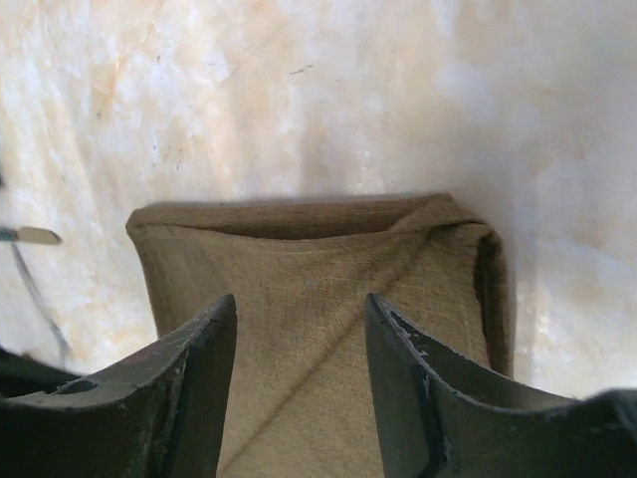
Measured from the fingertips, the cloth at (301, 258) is 6.2 centimeters away.
